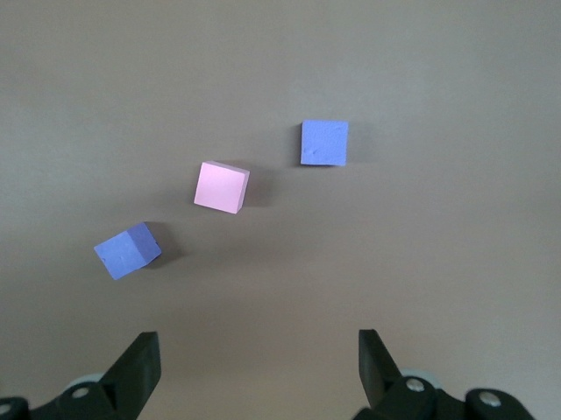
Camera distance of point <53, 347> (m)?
0.594
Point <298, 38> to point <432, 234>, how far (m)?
0.361
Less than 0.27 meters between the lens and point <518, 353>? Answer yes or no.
No.
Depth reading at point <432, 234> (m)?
0.536
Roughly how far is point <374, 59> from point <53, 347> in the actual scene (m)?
0.719
